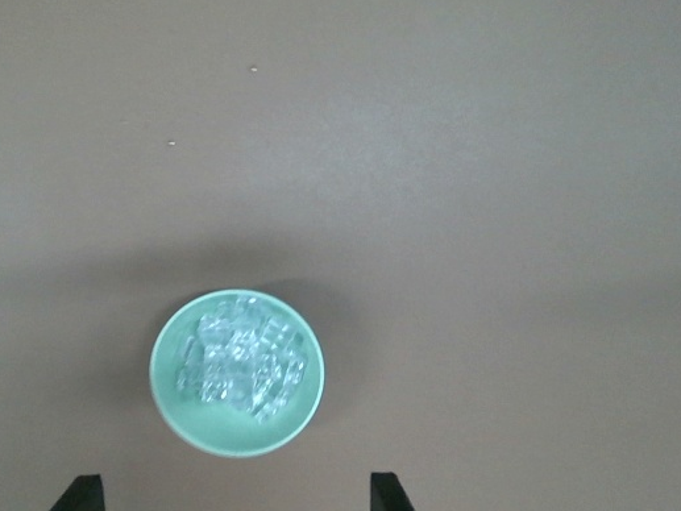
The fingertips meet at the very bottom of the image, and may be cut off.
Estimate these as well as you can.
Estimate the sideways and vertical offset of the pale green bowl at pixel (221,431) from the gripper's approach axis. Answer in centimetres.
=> 2.7 to the left, 7.8 down
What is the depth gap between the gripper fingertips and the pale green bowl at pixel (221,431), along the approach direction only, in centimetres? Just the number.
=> 25.5
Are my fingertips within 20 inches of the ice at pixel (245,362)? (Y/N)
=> Y
